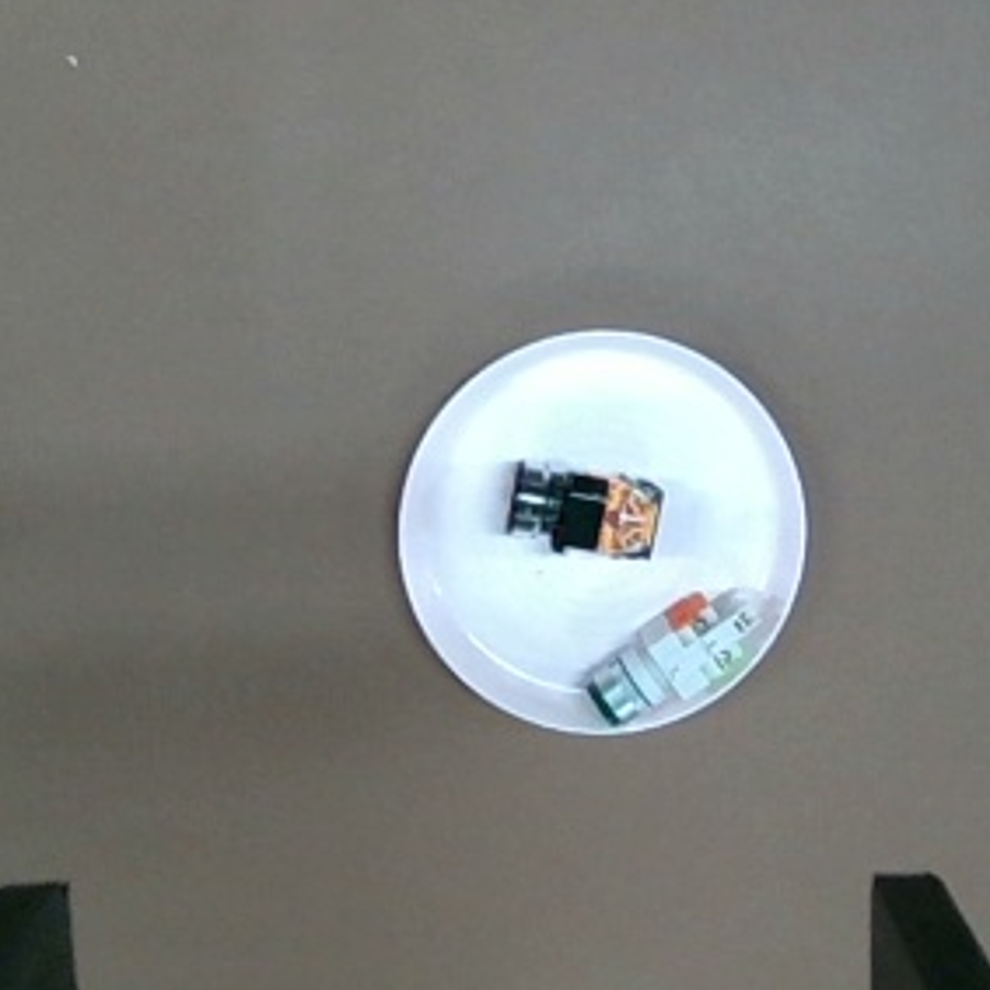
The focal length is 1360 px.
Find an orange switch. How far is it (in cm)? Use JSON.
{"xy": [589, 512], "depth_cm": 60.0}
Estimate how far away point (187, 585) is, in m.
0.628
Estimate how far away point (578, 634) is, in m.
0.633
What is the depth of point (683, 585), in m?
0.632
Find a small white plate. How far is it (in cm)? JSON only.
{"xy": [470, 617], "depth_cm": 62.9}
